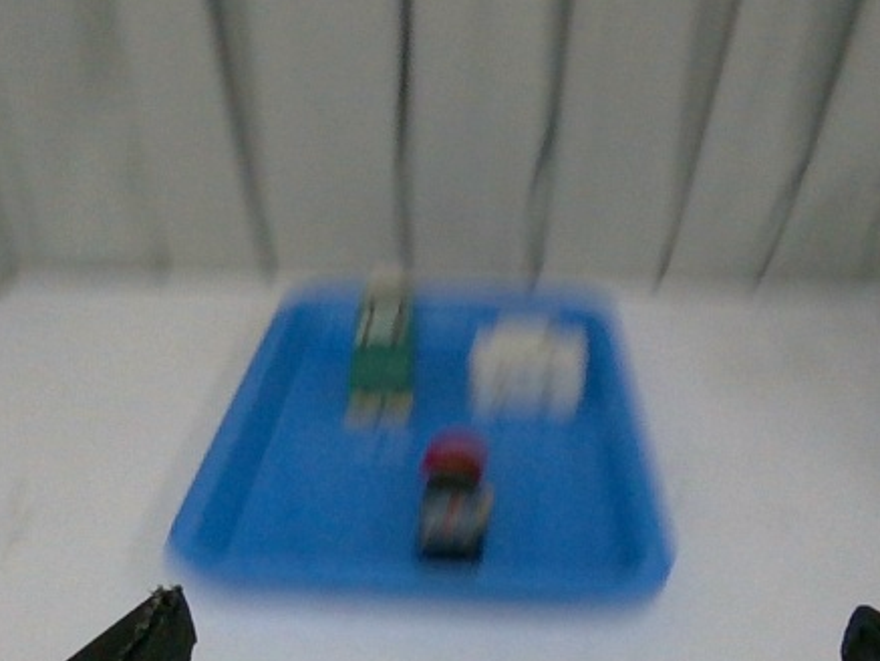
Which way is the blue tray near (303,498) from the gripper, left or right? That's left.
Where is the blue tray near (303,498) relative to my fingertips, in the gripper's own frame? Go 3.4 in to the left, 8.6 in down and 13.2 in forward.
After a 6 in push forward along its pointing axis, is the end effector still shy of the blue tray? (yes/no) yes
